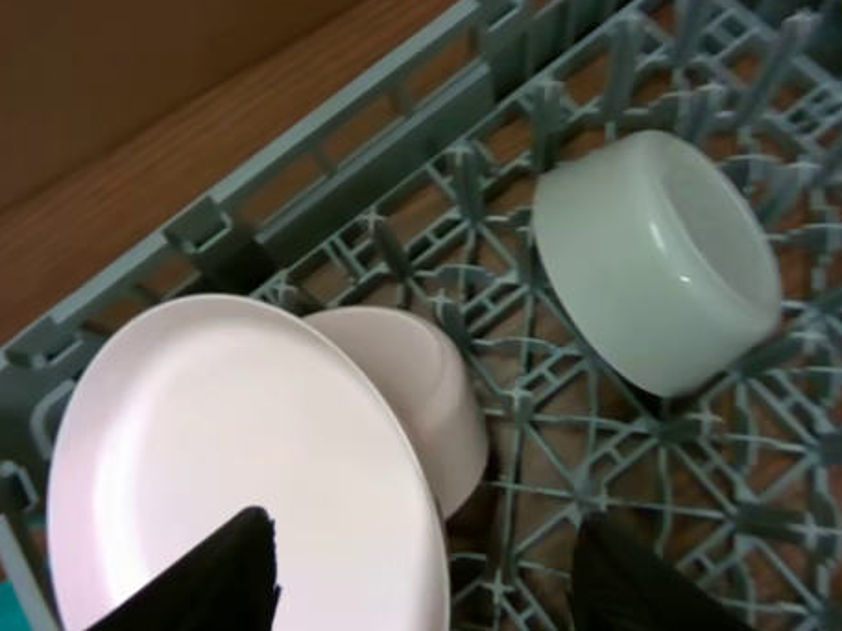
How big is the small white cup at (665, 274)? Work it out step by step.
Real size ≈ 10.1 cm
Endpoints: (602, 147), (715, 374)
Size in the image = sqrt((715 - 602)^2 + (374 - 147)^2) = 254 px
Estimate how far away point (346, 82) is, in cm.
41.2
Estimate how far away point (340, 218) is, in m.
0.347
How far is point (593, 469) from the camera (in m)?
0.306
